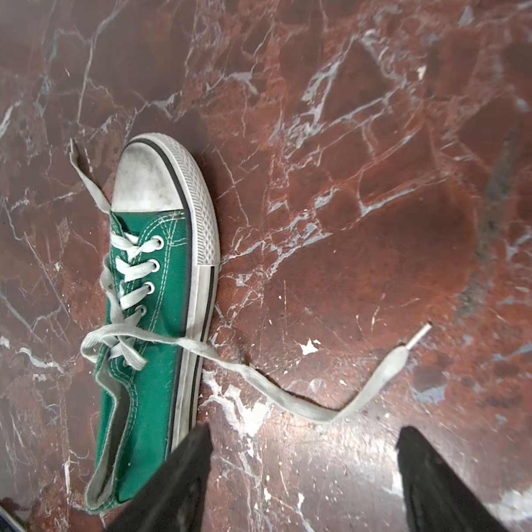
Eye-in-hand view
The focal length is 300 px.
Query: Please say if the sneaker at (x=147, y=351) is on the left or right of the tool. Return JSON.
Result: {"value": "left"}
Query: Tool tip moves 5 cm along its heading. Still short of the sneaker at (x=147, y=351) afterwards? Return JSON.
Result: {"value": true}
